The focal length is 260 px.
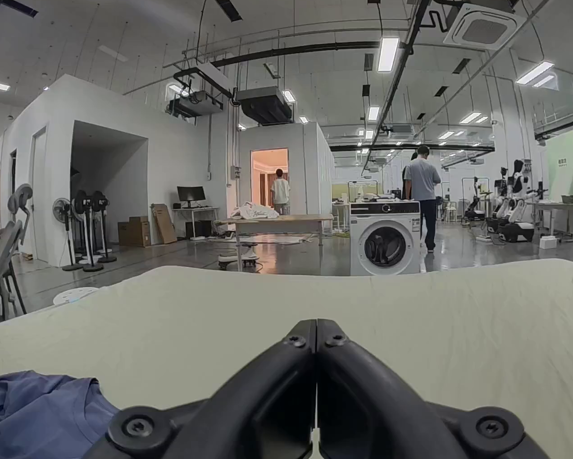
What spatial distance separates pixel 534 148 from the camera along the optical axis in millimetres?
4400

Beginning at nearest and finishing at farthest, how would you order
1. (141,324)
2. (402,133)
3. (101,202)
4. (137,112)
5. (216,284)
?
(141,324), (216,284), (101,202), (137,112), (402,133)

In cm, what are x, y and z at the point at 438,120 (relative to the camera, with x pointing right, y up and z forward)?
(519.3, 372.7, 718.9)

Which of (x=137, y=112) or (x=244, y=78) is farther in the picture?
(x=244, y=78)

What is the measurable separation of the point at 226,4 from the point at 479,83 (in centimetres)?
754.7

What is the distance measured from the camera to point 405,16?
4057mm

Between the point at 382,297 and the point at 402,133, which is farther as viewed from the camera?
the point at 402,133

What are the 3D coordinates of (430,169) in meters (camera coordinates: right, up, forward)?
(2.170, 0.889, 3.377)

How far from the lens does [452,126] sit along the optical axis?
22.686ft

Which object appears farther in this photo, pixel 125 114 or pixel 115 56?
pixel 115 56

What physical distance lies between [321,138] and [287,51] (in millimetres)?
3463

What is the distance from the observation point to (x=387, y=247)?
2163 mm

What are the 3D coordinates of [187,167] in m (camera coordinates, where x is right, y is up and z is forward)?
(-2.643, 1.602, 6.340)

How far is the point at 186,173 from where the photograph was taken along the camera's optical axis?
6310mm

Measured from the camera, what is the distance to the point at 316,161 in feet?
22.583

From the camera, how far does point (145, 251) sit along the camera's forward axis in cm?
451.8

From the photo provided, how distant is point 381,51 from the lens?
134.78 inches

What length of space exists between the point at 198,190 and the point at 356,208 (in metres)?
5.111

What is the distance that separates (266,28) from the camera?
5053 mm

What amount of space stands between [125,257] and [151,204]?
1.641 m

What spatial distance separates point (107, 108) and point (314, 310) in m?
5.274

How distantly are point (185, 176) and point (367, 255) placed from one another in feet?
18.364

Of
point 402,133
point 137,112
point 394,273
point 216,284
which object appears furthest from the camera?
point 402,133
